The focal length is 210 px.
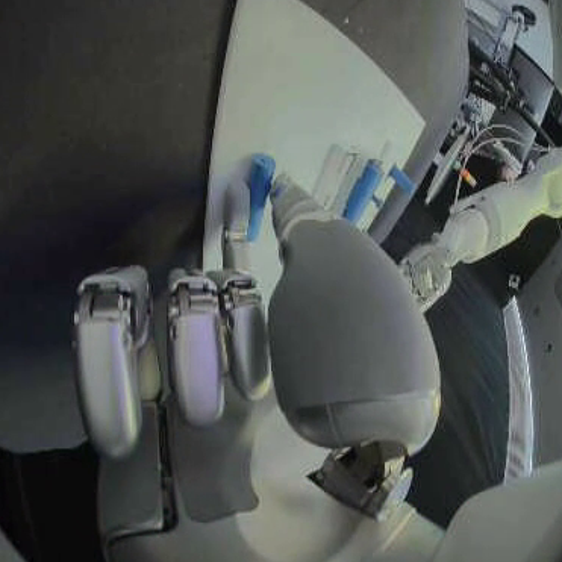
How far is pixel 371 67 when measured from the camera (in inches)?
4.80

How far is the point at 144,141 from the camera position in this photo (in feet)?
0.23

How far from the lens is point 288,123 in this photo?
0.11 meters

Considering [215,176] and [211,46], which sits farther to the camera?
[215,176]

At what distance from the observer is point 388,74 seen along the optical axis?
14.0cm

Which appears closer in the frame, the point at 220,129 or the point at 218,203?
the point at 220,129

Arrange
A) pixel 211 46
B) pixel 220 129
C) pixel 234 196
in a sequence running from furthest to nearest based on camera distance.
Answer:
1. pixel 234 196
2. pixel 220 129
3. pixel 211 46

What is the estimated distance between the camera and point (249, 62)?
0.07 m

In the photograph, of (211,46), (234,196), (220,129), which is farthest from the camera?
(234,196)

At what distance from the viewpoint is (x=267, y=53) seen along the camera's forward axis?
0.07 metres

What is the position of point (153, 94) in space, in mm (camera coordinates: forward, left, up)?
(59, 53, 60)

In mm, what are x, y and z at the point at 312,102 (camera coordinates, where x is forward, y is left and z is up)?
(114, -22, 95)

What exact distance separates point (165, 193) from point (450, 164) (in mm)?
1748

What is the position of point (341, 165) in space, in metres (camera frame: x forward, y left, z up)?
(0.169, -0.056, 0.082)

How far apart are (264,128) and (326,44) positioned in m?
0.06

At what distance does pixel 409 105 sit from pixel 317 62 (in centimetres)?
20.5

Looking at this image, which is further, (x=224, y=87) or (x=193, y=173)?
(x=193, y=173)

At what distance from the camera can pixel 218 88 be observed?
0.08 meters

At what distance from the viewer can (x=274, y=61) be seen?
8.0 cm

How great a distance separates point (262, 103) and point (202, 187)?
52 millimetres

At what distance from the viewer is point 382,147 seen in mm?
224

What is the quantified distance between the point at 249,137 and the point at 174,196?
50mm
